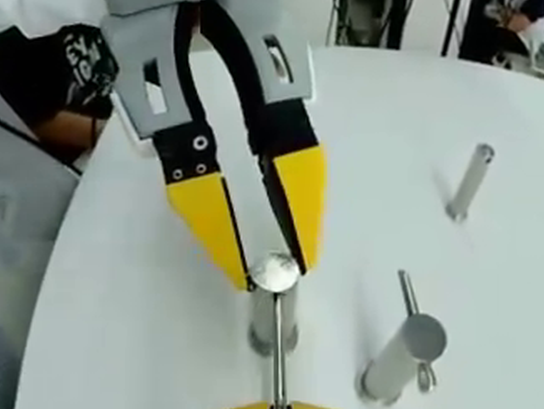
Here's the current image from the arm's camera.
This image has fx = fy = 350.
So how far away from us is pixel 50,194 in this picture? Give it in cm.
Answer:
Approximately 25.3 cm.
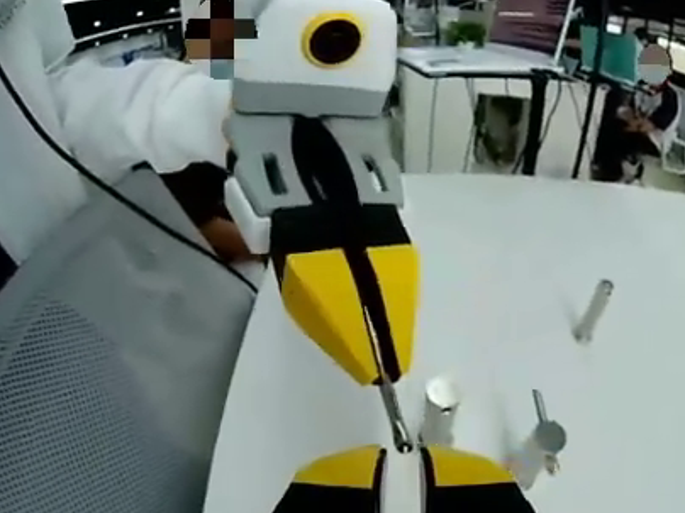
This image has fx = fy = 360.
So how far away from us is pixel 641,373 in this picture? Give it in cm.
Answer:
Approximately 21.5 cm.
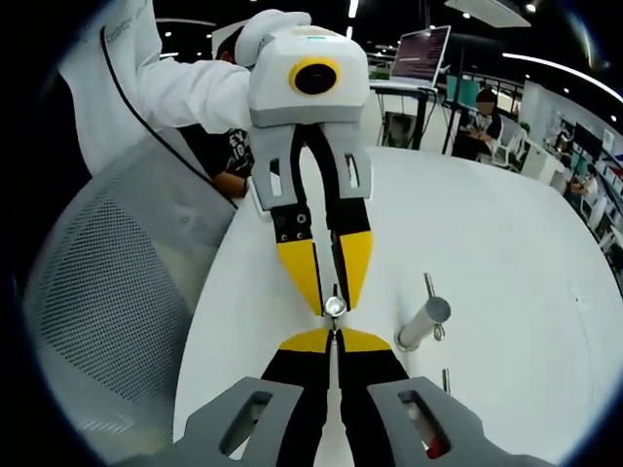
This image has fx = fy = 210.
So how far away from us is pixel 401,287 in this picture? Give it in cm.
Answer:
Approximately 19.7 cm.
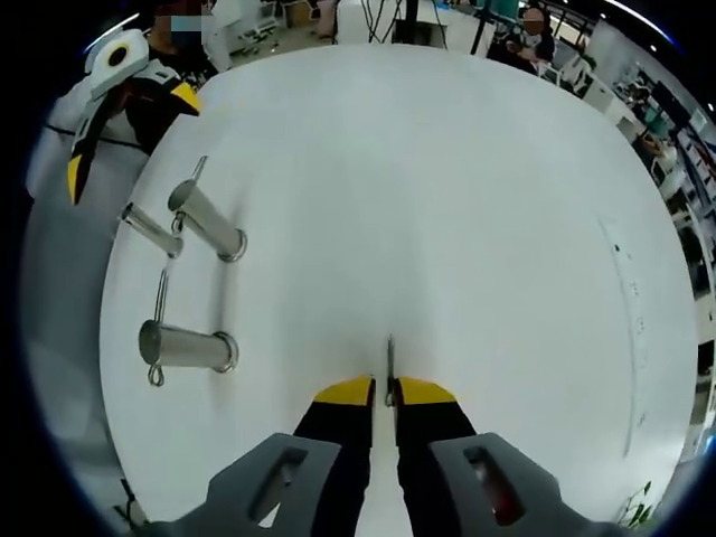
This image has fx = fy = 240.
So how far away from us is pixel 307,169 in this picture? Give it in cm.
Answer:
Approximately 16.9 cm.
